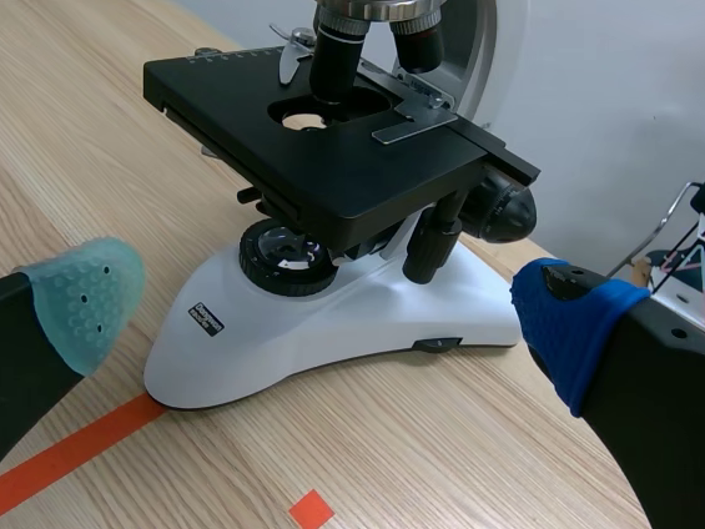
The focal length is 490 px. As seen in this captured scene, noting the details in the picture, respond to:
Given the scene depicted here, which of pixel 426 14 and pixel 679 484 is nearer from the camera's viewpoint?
pixel 679 484

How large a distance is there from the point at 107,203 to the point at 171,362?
0.207m

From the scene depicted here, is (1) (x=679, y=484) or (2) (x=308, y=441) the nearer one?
(1) (x=679, y=484)

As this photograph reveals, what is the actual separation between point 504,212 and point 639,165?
3.979 ft

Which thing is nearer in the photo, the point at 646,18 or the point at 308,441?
the point at 308,441

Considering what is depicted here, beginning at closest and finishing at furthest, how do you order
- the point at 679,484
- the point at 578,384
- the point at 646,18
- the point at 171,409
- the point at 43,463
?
the point at 679,484 < the point at 578,384 < the point at 43,463 < the point at 171,409 < the point at 646,18

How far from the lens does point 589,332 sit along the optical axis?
0.092 meters

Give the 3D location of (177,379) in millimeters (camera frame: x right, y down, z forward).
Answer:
(-103, 68, 290)

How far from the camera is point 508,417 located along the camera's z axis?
370 millimetres

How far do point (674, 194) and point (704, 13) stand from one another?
0.470 meters

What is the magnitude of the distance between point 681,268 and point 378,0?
119.7cm

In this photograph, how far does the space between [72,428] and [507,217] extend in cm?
29.4

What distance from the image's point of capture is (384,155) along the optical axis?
0.743ft

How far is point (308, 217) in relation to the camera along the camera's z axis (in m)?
0.194

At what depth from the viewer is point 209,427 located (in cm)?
30.6

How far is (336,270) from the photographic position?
12.48 inches

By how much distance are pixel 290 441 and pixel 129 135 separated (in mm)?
371

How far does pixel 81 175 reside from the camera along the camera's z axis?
44.8cm

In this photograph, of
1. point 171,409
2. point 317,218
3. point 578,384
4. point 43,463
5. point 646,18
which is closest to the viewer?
point 578,384

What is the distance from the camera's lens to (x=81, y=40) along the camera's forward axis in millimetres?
639

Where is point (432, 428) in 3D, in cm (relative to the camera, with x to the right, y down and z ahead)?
(5.7, 11.7, 34.6)

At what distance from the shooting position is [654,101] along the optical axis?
3.883 ft

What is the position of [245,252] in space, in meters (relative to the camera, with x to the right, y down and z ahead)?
(-0.066, -0.007, 0.305)
